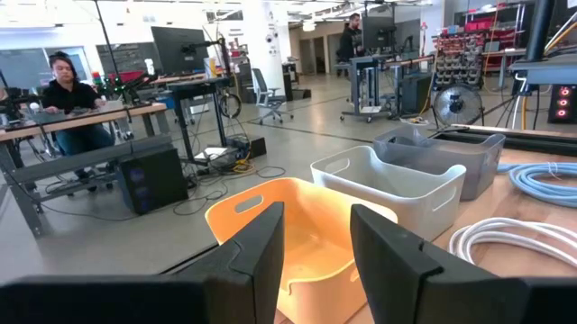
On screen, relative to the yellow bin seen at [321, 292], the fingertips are higher.
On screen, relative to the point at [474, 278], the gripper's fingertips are higher.
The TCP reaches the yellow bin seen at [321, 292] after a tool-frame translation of 15 mm to the right, 133 mm down and 100 mm forward.
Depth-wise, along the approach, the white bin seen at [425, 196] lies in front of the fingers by 211 mm.
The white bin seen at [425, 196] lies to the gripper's right.
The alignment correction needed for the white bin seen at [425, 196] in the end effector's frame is 146 mm to the right and 96 mm down.
